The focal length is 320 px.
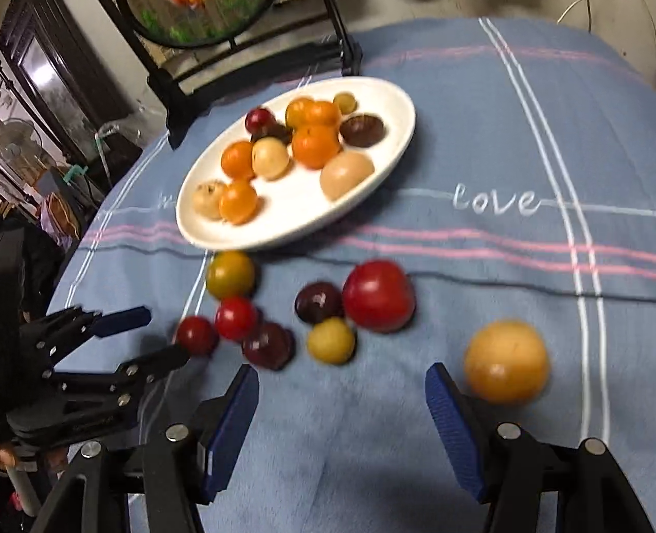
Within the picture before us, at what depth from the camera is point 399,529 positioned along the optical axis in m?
0.117

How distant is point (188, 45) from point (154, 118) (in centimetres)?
89.3

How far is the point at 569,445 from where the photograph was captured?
10.7cm

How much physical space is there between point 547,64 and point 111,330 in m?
0.536

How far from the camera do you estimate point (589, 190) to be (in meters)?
0.171

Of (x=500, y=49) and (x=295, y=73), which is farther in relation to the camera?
(x=295, y=73)

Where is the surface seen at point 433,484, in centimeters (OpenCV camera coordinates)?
(5.3, 11.0, 12.6)

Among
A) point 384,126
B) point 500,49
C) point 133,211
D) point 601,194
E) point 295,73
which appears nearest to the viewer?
point 601,194

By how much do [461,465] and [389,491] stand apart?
0.087m

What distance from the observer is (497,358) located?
0.128m

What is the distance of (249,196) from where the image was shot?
0.260m

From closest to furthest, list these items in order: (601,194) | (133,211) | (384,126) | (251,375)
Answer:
1. (251,375)
2. (601,194)
3. (384,126)
4. (133,211)

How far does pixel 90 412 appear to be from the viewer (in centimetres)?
11.6

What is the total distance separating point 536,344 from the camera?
0.406 ft

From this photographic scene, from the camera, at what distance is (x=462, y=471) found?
6.8 centimetres

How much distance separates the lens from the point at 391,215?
0.759 ft

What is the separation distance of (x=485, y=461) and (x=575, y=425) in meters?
0.107

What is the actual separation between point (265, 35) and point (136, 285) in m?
0.399

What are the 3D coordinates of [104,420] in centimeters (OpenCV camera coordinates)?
(-11.9, 7.7, 12.1)

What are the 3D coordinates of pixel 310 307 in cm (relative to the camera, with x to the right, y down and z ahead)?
(-1.1, 2.5, 19.4)

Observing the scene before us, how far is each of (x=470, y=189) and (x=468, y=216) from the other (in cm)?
2.7

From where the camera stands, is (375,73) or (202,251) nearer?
(202,251)

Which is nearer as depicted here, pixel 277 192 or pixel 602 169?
pixel 602 169
